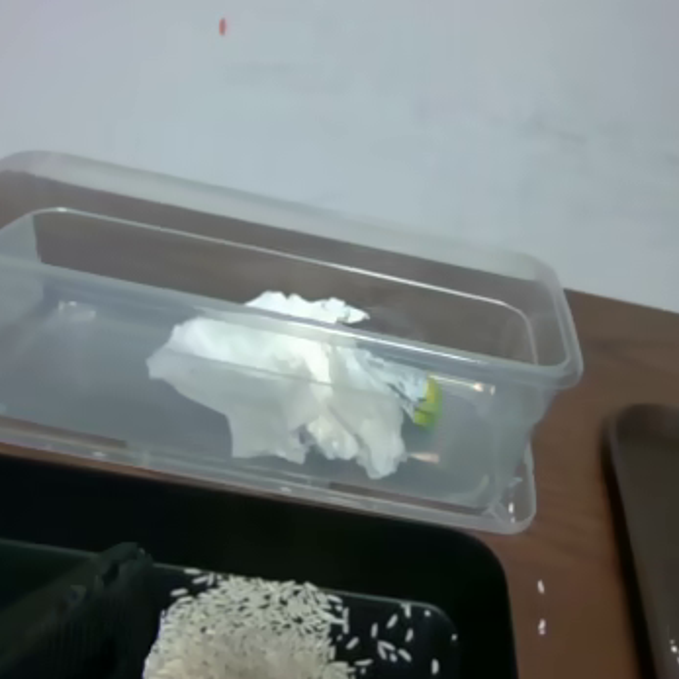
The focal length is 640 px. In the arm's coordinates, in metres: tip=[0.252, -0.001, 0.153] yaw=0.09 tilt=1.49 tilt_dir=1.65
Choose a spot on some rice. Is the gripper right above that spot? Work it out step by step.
Rice: pixel (259, 642)
Spot straight below the gripper: below the picture
Gap right in the picture ≈ -0.029 m
Gap up in the picture ≈ 0.093 m
Picture right, in the arm's axes = (cos(yaw), sin(yaw)) = (cos(0.09), sin(0.09)) = (0.996, 0.090)
Picture up, in the arm's axes = (-sin(yaw), cos(yaw)) = (-0.090, 0.996)
Move = gap right · picture right + gap up · picture up = -0.029 · (0.996, 0.090) + 0.093 · (-0.090, 0.996) = (-0.037, 0.090) m
Goal = tip + move = (0.252, -0.001) + (-0.037, 0.090) = (0.215, 0.089) m
Length of the move = √((-0.037)² + 0.090²) = 0.097 m
Lined up (within 0.02 m)? 0.097 ≥ 0.02, so no
